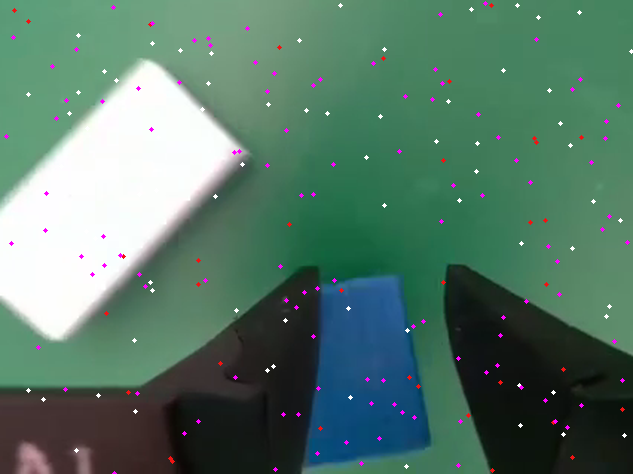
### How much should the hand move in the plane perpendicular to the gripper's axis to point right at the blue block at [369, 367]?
0.3 centimetres to the left, 0.9 centimetres down

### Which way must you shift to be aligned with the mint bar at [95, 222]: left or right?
Left

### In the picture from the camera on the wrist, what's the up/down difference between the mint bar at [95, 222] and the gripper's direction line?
1.9 centimetres up

